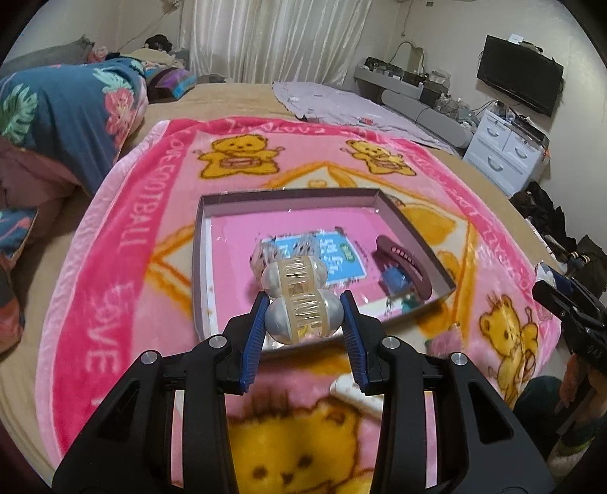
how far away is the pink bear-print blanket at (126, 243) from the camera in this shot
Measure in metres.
It's roughly 0.268 m from the lens.
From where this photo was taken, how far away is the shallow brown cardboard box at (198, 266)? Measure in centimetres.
Around 23.8 cm.
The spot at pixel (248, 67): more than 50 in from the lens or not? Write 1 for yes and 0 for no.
1
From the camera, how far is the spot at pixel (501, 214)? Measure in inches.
It's 21.7 in away.
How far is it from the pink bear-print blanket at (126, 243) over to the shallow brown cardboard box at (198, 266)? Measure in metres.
Roughly 0.147 m in a straight line.
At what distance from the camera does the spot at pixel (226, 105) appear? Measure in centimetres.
About 82.7 cm from the camera.
